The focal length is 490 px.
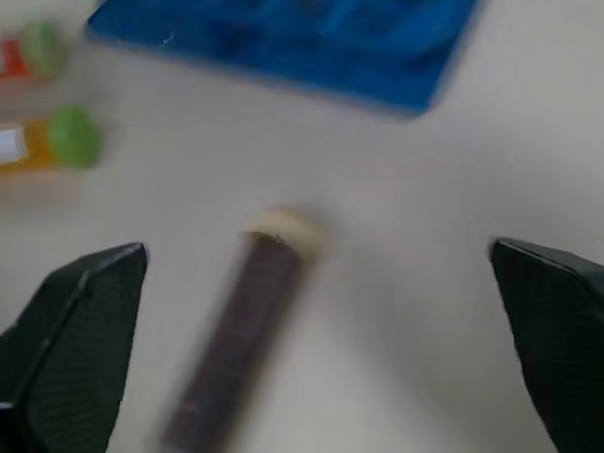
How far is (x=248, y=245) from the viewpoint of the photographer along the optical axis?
0.21 meters

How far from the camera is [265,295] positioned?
197mm

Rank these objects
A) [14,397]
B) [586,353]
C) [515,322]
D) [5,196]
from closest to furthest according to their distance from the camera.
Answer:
[14,397], [586,353], [515,322], [5,196]

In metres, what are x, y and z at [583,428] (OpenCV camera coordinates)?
(0.041, 0.029, 0.074)

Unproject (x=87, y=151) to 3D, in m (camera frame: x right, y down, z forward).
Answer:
(-0.115, -0.040, 0.256)

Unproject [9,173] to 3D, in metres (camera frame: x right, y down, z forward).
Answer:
(-0.162, -0.029, 0.261)

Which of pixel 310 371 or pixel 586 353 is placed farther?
pixel 310 371

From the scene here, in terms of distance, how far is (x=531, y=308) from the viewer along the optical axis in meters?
0.09

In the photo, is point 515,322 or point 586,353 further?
point 515,322

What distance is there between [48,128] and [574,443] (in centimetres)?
25.8

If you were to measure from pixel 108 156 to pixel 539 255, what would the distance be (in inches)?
9.15

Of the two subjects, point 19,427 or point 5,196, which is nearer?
point 19,427

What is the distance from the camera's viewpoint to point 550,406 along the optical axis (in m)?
0.08

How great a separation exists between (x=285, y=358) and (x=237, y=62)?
0.16m

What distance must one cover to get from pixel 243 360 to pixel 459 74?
0.18 m

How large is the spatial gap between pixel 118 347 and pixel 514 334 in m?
0.07

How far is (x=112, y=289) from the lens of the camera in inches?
3.11

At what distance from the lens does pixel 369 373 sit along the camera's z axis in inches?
7.29

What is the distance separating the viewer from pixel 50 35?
0.30 meters

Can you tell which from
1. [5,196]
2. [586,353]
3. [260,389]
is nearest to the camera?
[586,353]

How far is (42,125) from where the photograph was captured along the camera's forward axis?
0.829 feet

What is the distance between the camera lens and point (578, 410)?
0.247ft
